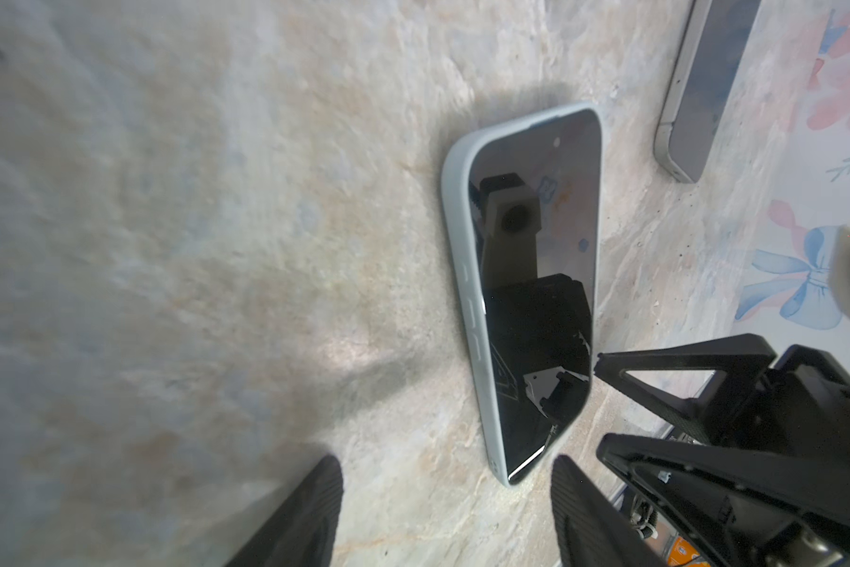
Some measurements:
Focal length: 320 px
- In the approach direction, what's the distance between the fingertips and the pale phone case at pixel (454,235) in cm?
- 3.2cm.
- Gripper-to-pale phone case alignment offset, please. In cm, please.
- Right 0.4cm / up 5.8cm.
